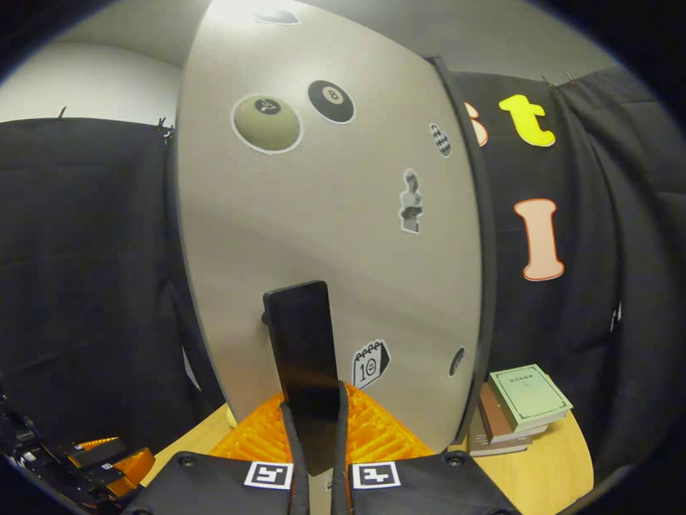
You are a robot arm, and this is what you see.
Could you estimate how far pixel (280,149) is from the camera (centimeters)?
13.9 cm
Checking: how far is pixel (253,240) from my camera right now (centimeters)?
12.7 cm
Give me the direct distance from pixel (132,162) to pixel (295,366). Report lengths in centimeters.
104.1 cm
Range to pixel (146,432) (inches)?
23.4 in
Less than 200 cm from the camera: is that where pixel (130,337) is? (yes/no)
yes
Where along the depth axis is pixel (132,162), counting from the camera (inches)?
27.2 in
